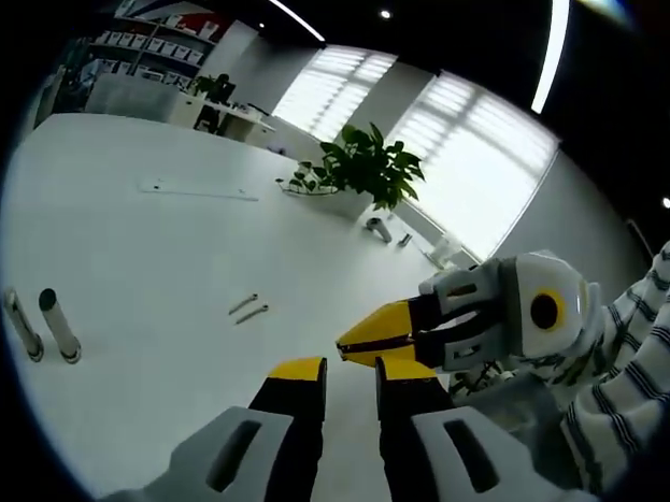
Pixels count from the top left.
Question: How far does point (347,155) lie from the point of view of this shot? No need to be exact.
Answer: I'd estimate 74 centimetres.

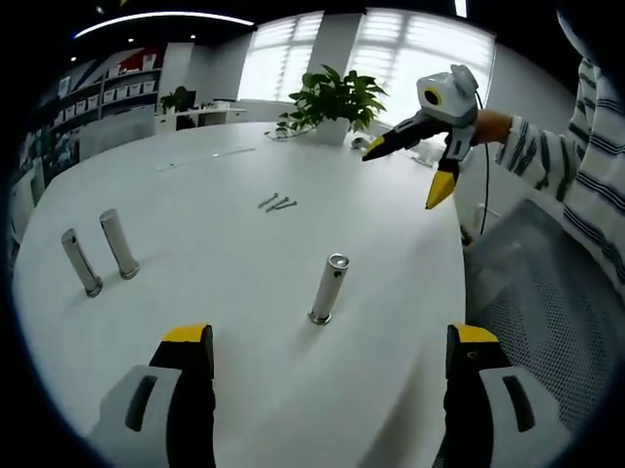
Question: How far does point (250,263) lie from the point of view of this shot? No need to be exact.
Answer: I'd estimate 19 centimetres.

